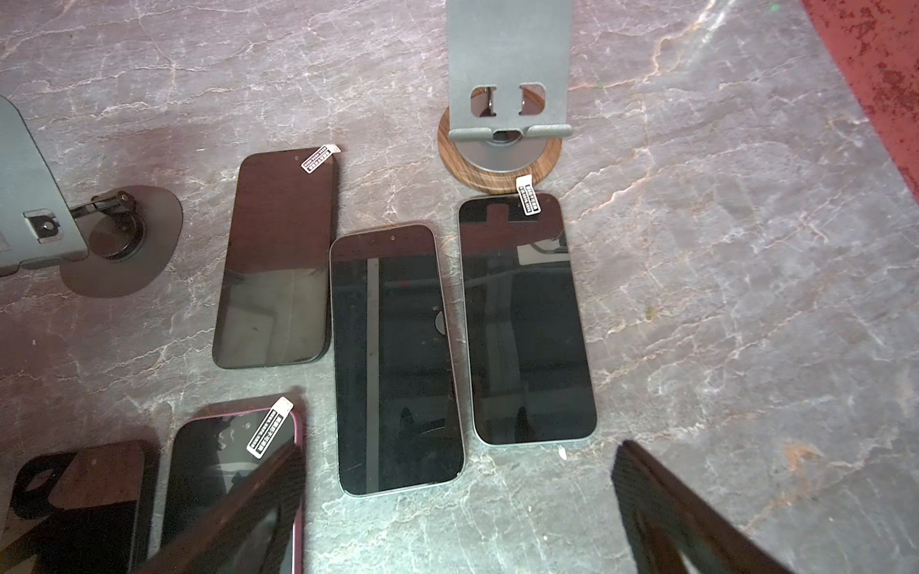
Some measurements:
- Determine whether the dark phone at (x=397, y=413) is wider than 4 inches.
A) No
B) Yes
- A
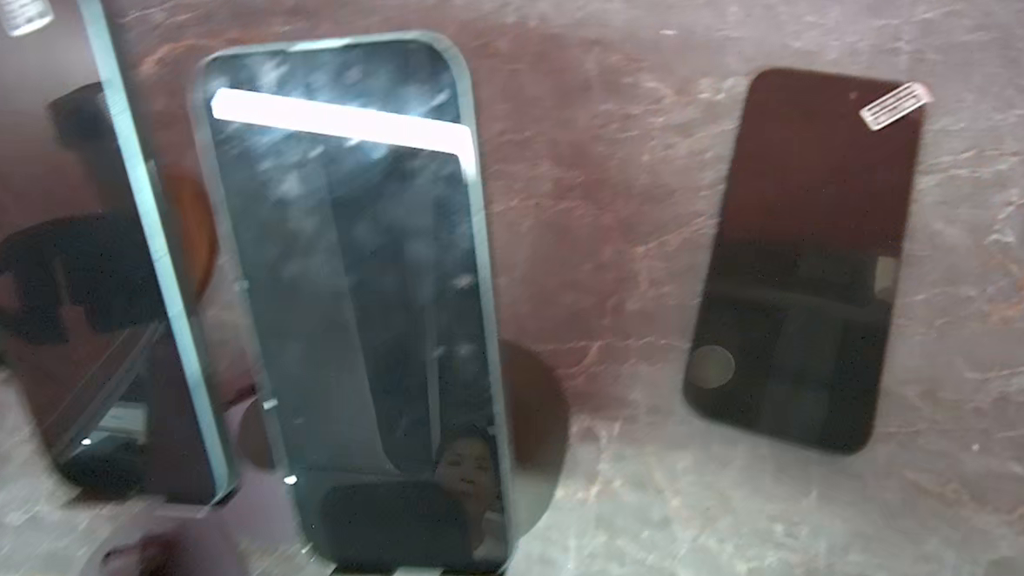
- Determine whether the phone at (x=806, y=254) is wider than 2 inches.
A) No
B) Yes
- B
